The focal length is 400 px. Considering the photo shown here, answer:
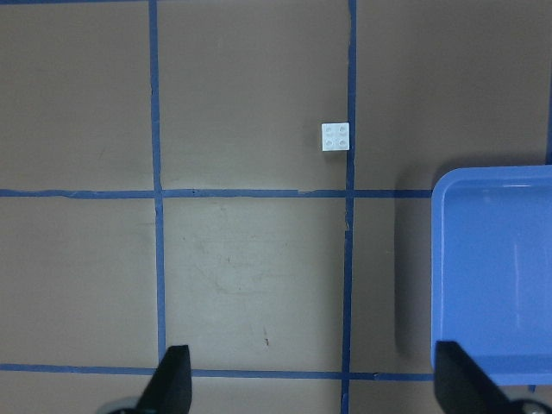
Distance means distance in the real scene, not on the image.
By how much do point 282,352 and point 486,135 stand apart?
0.372 m

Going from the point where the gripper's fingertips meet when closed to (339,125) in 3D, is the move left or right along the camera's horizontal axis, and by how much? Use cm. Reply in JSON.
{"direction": "right", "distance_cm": 5.9}

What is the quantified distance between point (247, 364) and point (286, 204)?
0.216 metres

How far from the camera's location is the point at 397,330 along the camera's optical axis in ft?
1.681

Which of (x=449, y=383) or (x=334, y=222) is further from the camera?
(x=334, y=222)

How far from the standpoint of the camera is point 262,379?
527 millimetres

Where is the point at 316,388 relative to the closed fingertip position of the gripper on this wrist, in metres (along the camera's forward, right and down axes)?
(0.365, 0.038, 0.179)

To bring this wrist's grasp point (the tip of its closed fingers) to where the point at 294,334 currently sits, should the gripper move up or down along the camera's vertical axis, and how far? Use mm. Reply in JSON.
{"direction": "down", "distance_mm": 105}

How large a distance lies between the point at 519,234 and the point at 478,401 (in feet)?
1.477

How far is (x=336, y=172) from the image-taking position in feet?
1.626

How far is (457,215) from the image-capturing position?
0.493 metres

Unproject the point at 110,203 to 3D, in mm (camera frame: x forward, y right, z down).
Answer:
(510, -213, -7)

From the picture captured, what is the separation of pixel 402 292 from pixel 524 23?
35.4cm

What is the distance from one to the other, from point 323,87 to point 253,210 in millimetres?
173

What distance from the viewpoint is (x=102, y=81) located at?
0.494m

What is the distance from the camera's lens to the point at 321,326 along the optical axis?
516 millimetres

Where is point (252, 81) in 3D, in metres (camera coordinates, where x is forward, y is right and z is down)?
(0.488, -0.032, -0.155)

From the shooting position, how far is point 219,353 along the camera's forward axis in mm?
525

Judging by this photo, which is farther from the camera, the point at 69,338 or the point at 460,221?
the point at 69,338

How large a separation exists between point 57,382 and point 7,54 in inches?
16.95

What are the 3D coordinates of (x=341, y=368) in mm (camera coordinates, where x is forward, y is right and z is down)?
(521, 82, 209)

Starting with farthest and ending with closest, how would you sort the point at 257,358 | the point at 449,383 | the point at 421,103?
the point at 257,358 > the point at 421,103 > the point at 449,383

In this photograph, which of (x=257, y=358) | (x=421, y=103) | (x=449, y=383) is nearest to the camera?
(x=449, y=383)

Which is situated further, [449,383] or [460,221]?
[460,221]

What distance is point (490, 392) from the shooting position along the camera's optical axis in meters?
0.111

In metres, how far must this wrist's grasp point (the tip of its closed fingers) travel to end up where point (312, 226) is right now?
0.346

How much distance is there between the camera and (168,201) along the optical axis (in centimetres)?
50.7
